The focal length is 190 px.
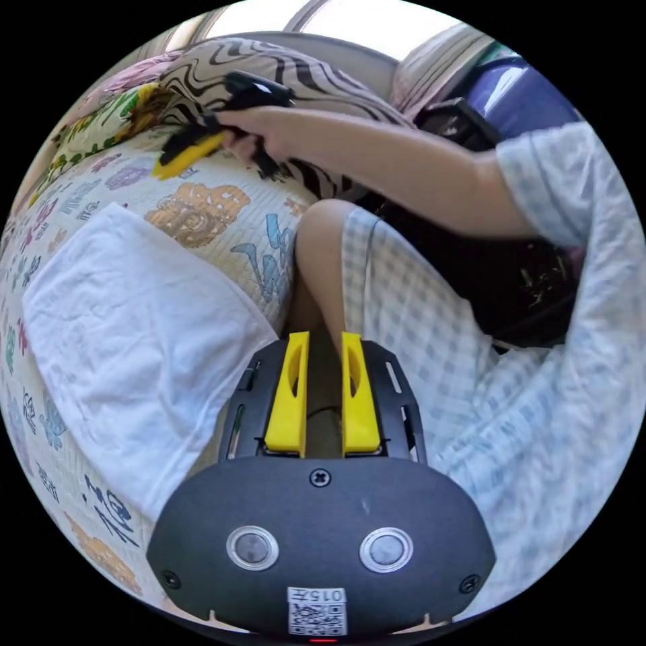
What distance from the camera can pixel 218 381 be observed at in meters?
0.220

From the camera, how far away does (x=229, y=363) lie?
23.3cm

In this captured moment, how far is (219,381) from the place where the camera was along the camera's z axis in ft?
0.727
